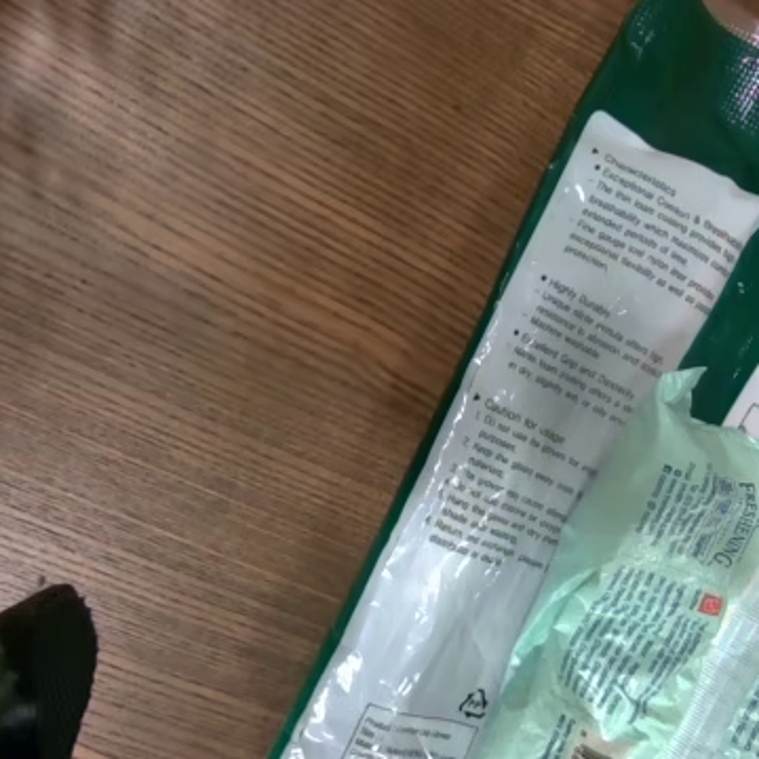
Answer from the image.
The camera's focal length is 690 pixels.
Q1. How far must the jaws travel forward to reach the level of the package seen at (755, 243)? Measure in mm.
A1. 107 mm

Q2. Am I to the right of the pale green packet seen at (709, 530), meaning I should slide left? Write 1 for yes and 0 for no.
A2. 0

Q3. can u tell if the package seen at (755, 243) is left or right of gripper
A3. right

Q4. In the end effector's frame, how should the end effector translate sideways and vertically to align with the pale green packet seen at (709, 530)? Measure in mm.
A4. 58 mm to the right / 24 mm down

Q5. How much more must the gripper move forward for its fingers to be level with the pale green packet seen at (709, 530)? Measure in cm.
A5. 5.0 cm

